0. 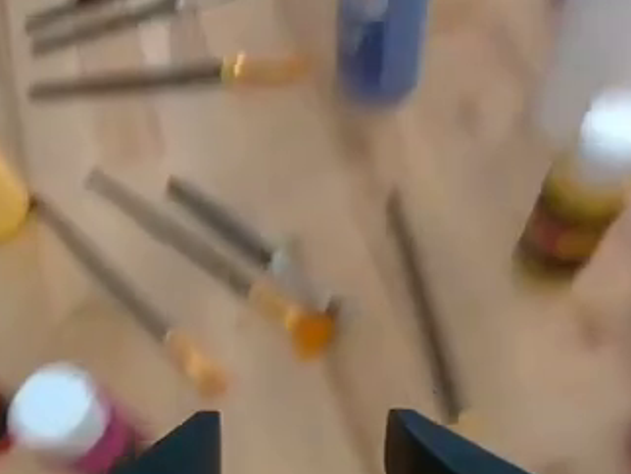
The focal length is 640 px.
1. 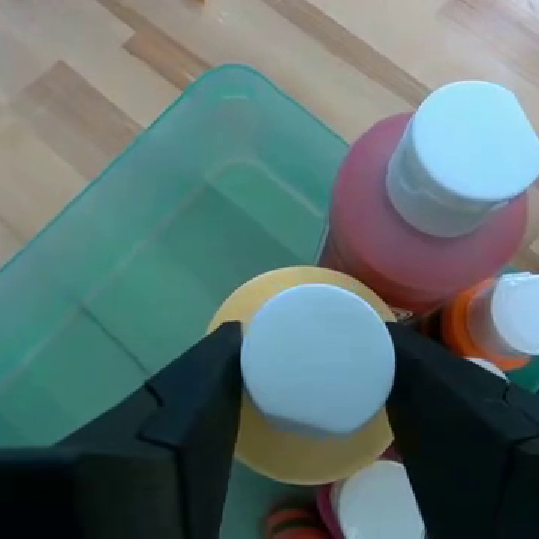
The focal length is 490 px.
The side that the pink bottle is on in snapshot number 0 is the left.
